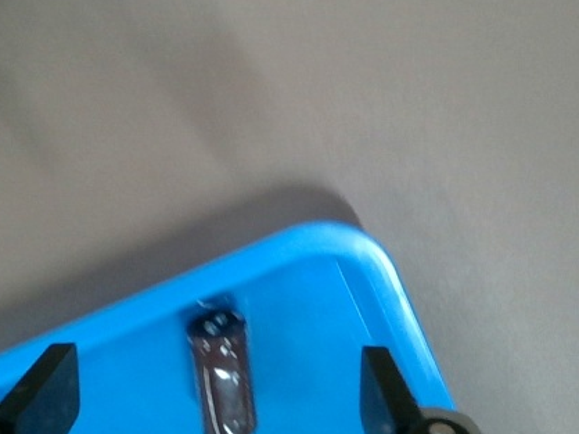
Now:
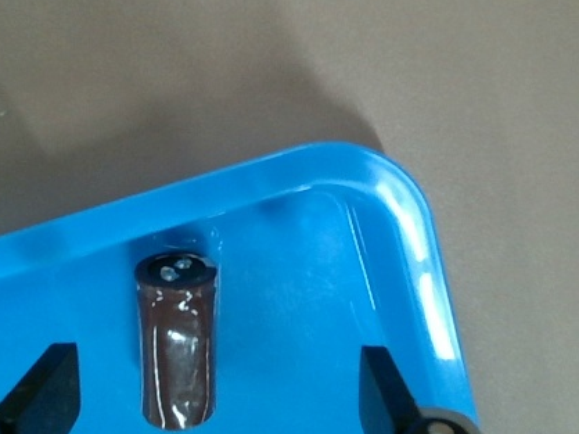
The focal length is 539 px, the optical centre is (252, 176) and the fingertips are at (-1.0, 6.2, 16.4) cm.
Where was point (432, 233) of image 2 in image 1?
[397, 277]
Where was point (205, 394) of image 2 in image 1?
[248, 415]
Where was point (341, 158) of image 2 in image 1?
[323, 235]
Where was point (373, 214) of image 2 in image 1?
[353, 268]
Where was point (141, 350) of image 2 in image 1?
[197, 386]
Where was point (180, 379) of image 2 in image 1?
[228, 405]
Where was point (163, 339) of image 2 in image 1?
[212, 377]
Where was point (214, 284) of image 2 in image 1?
[244, 331]
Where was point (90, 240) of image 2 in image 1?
[150, 311]
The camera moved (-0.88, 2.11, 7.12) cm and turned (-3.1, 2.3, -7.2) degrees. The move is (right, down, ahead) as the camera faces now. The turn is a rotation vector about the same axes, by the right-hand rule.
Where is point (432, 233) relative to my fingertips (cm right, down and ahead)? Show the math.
Match in image 1: (397, 277)
Lens distortion: small
Without the rotation = (397, 277) rotated by (3.1, -2.3, 7.2) degrees = (361, 262)
Parallax in x = 361 - 432 = -71 px
Pixels from centre = 361 - 252 = 109 px
Depth = (focal length × move right - pixels from centre × move ahead) / parallax = (539 × (-0.88) - 109 × 7.12) / (-71) = (-474.32 - 776.08) / (-71) = -1250.4 / (-71) = 17.6 cm
Right of the camera = (x - centre x) × depth / focal length = (432 - 252) × 17.6 / 539 = 5.9 cm
Down from the camera = (y - centre y) × depth / focal length = (233 - 176) × 17.6 / 539 = 1.9 cm
Offset = (right, down, depth) - fingertips = (5.9, 1.9, 17.6) - (-1.0, 6.2, 16.4) = (6.9, -4.3, 1.2) cm
Between the fingers? no
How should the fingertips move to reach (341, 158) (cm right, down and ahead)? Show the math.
Match in image 1: (323, 235)
Lens distortion: small
Without the rotation = (323, 235) rotated by (3.1, -2.3, 7.2) degrees = (295, 213)
Parallax in y = 213 - 158 = 55 px
Pixels from centre = 213 - 176 = 37 px
Depth = (focal length × move down - pixels from centre × move ahead) / parallax = (539 × 2.11 - 37 × 7.12) / 55 = (1137.29 - 263.44) / 55 = 873.85 / 55 = 15.9 cm
Right of the camera = (x - centre x) × depth / focal length = (341 - 252) × 15.9 / 539 = 2.6 cm
Down from the camera = (y - centre y) × depth / focal length = (158 - 176) × 15.9 / 539 = -0.5 cm
Offset = (right, down, depth) - fingertips = (2.6, -0.5, 15.9) - (-1.0, 6.2, 16.4) = (3.6, -6.7, -0.5) cm
Between the fingers? no
